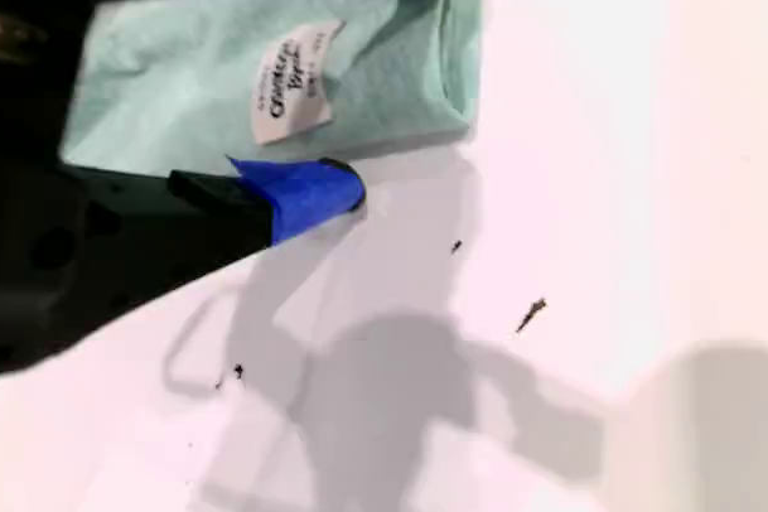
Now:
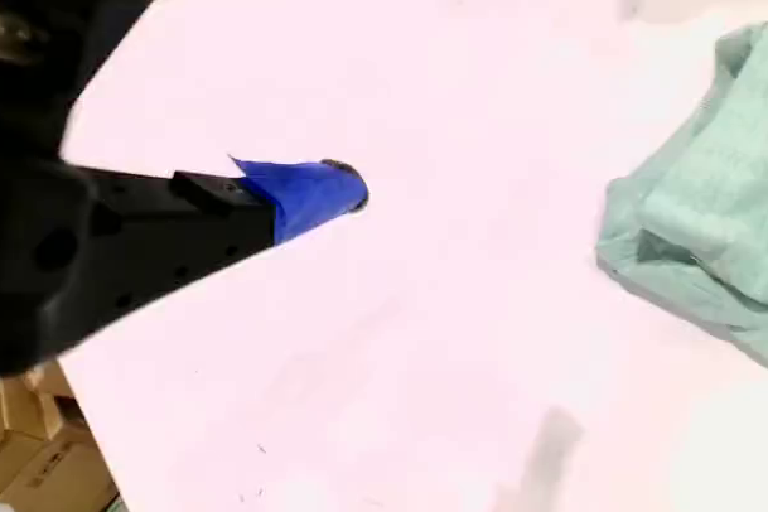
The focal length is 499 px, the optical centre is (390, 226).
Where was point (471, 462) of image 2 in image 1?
out of view
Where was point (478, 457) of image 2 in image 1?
out of view
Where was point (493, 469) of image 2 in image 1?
out of view
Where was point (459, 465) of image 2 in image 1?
out of view
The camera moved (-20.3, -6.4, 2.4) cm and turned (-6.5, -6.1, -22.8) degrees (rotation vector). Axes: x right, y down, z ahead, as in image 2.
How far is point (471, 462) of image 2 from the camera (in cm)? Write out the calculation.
Same point in image 1: out of view, so can't triangulate
Depth ≈ 21.1 cm
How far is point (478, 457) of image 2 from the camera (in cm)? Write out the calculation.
Same point in image 1: out of view, so can't triangulate
Depth ≈ 20.9 cm
